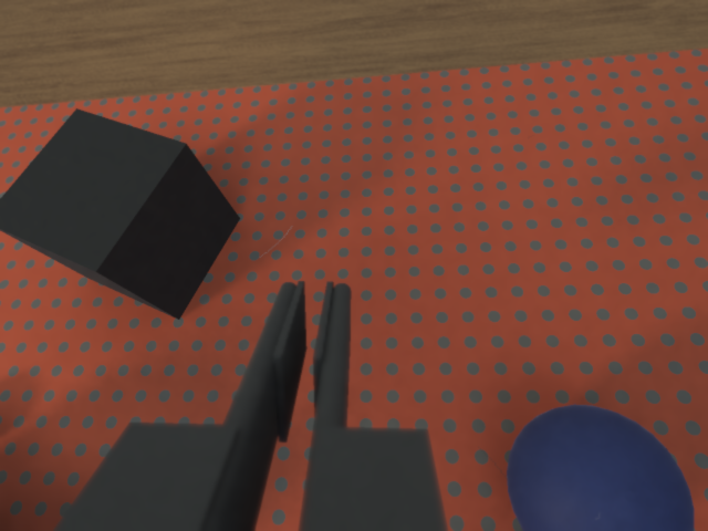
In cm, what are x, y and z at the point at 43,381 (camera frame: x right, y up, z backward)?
(-12.3, -4.6, -16.7)

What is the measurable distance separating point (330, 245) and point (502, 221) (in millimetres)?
71

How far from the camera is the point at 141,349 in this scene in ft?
0.55

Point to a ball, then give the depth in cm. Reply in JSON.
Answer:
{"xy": [595, 475], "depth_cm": 9.7}

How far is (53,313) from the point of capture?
0.18m

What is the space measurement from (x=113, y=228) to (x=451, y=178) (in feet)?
0.43

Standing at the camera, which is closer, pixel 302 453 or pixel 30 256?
pixel 302 453

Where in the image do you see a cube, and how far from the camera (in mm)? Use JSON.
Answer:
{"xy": [122, 210], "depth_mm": 133}

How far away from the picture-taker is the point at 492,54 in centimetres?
120.3

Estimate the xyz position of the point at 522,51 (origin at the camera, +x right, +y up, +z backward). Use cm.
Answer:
(47.8, 60.7, -119.4)

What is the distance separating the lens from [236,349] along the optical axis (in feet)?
0.53

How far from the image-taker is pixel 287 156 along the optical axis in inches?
7.78

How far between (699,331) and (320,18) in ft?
4.84

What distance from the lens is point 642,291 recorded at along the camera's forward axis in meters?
0.15

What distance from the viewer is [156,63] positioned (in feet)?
4.45

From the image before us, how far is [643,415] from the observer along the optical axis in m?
0.14

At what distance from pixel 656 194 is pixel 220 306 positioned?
7.10 inches

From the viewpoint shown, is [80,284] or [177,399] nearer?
[177,399]

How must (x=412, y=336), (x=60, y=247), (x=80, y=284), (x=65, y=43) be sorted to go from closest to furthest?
(x=60, y=247) → (x=412, y=336) → (x=80, y=284) → (x=65, y=43)
